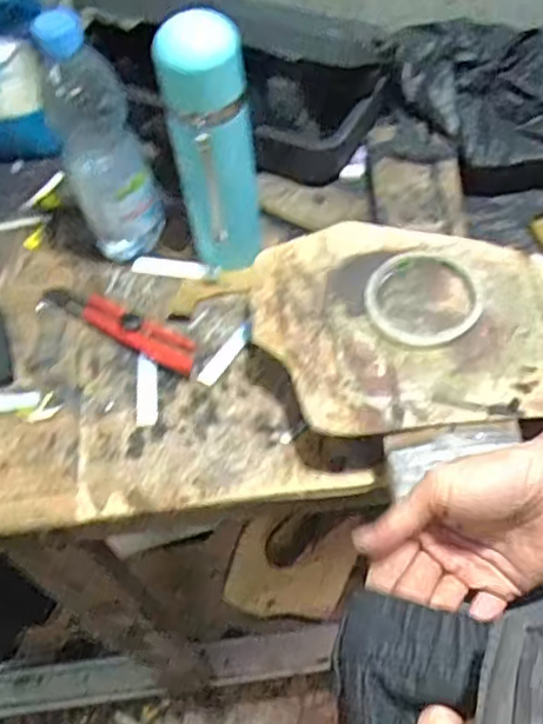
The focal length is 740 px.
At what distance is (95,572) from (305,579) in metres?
0.772

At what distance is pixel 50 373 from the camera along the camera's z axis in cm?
67.5

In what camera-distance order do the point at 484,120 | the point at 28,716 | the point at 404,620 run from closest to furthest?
the point at 404,620 → the point at 484,120 → the point at 28,716

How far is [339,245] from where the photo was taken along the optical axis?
0.647 meters

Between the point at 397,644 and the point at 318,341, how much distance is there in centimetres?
25.5

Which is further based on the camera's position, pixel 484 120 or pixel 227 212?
pixel 484 120

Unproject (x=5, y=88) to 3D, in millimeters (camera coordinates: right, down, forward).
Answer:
(-279, -286, 775)

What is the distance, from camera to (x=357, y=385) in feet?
1.866

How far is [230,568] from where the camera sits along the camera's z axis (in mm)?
1446

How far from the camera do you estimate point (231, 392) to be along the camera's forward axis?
25.52 inches

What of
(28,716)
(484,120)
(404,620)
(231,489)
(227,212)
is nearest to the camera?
(404,620)

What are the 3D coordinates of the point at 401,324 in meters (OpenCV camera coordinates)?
(0.105, -0.030, 0.596)

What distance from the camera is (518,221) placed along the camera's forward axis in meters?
0.753

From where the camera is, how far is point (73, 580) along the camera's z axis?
75.8 centimetres

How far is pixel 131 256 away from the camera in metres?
0.729

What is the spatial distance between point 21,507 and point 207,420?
167mm

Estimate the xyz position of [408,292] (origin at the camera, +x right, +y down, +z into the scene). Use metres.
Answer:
(0.114, -0.058, 0.614)

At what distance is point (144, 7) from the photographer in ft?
2.493

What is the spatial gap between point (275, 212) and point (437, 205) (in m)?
0.162

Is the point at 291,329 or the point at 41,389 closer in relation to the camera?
the point at 291,329

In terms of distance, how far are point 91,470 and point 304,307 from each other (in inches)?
8.77

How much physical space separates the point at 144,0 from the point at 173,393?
41.3 centimetres
